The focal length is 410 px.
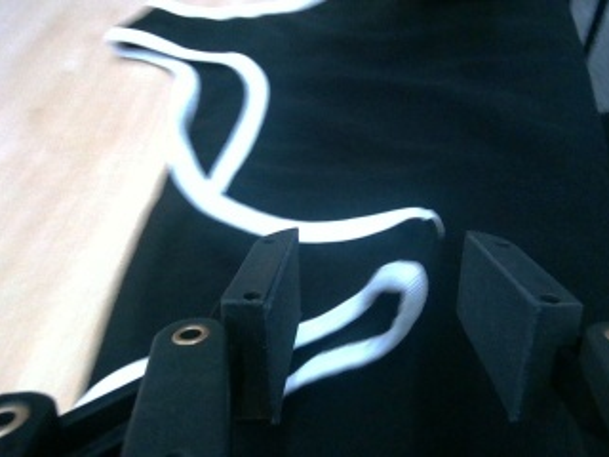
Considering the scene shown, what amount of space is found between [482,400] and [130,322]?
14.0cm

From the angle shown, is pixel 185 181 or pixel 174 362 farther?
pixel 185 181

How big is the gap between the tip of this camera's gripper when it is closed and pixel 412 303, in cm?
3.7

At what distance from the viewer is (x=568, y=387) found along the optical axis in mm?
64

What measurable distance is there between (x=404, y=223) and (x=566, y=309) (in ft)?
0.308

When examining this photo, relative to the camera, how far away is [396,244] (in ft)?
0.507

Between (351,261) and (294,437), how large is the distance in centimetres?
6.3

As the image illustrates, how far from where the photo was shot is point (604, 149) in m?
0.148

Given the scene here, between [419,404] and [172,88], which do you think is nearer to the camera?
[419,404]

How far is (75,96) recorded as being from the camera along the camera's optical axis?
304mm

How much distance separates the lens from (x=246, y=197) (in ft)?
0.636

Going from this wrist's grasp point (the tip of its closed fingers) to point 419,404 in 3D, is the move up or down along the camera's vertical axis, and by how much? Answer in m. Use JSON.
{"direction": "down", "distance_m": 0.041}

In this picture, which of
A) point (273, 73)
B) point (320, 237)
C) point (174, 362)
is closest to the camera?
point (174, 362)

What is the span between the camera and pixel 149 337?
17.0 cm

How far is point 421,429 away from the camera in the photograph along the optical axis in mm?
103

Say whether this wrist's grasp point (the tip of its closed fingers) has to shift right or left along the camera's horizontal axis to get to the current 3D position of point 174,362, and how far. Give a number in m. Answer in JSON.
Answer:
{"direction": "left", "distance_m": 0.039}

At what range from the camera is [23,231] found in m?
0.239

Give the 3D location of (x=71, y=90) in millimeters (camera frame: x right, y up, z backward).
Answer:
(-168, 100, -311)

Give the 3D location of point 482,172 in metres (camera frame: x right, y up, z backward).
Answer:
(0.071, 0.023, -0.159)

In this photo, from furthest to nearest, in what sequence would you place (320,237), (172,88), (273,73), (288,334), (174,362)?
(172,88), (273,73), (320,237), (288,334), (174,362)

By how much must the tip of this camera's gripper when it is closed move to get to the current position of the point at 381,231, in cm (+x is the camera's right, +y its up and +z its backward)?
(1.0, 0.5, -4.8)

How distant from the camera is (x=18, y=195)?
260mm

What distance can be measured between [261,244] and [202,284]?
8.6 centimetres

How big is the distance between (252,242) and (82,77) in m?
0.230

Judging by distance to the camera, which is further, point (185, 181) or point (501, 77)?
point (185, 181)

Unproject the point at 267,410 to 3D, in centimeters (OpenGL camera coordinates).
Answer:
(-0.7, -3.3, -7.5)

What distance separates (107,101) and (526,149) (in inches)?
10.24
